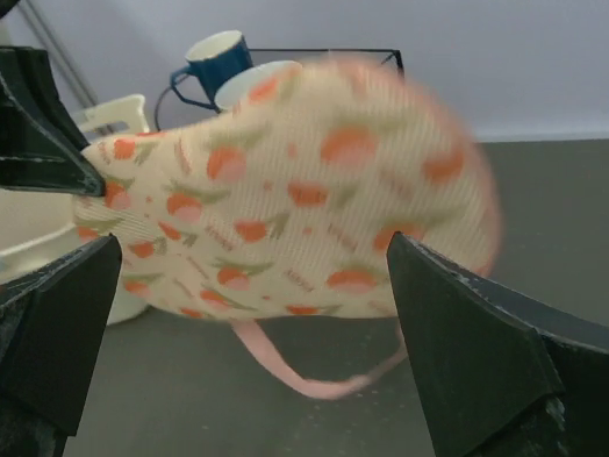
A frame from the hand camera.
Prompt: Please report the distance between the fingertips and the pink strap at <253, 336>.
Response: 28.3cm

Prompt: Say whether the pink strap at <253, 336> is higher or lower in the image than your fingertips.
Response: lower

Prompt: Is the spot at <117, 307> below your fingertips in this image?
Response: yes

